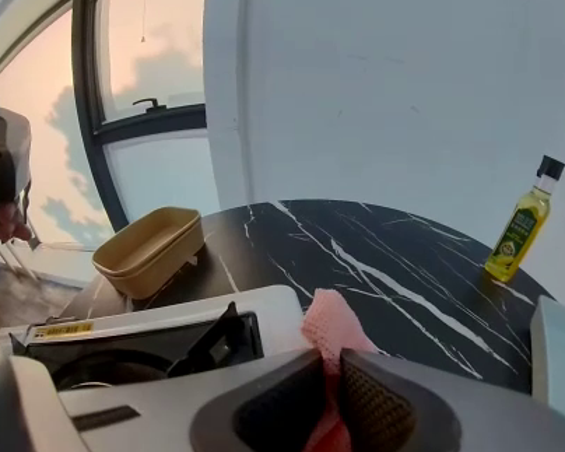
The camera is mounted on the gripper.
Prompt: What is the distance between the camera and the spot at (281,189)? Tell me briefly.
Response: 77.7cm.

Prompt: Work out how far the spot at (395,79) is from the camera's viewpoint. Tell me briefly.
Response: I'd estimate 52.5cm.

Prompt: Give me the depth of the spot at (253,126). Tell me briefly.
Response: About 68.8cm from the camera.

Prompt: At what distance from the camera does the spot at (357,375) appear? Tell me briefly.
Response: Around 7.4cm.

